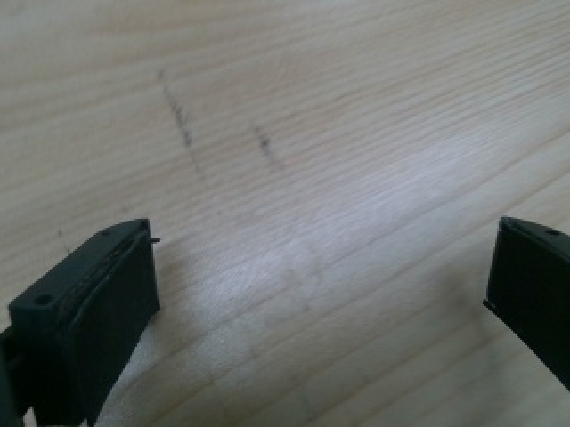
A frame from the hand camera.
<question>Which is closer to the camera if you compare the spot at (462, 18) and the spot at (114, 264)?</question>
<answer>the spot at (114, 264)</answer>
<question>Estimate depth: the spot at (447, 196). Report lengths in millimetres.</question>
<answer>114mm</answer>
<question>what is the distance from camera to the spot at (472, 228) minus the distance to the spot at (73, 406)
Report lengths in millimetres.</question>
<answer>51mm</answer>
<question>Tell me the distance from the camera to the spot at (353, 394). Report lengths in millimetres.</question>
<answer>98mm</answer>
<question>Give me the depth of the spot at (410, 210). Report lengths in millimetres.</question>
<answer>113mm</answer>
